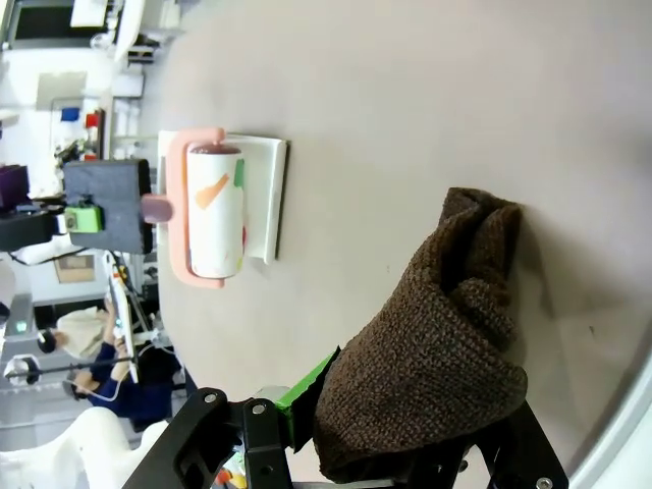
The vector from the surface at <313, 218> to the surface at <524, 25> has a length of 197 mm.
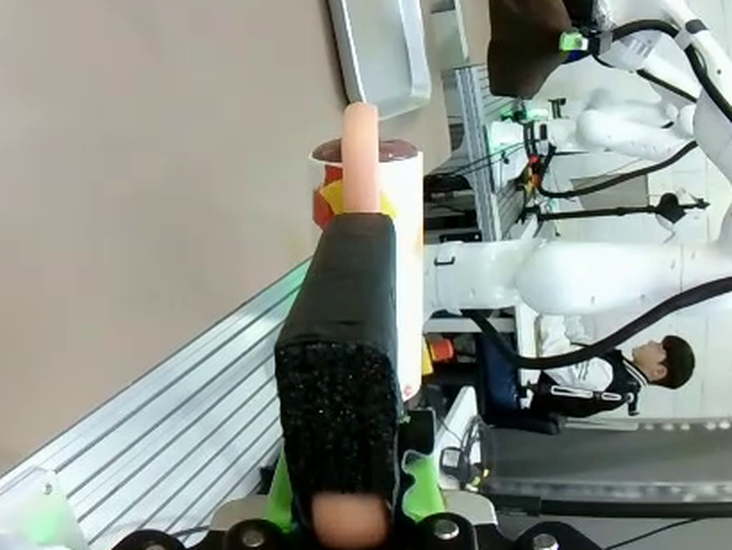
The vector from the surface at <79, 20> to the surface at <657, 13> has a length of 915 mm.
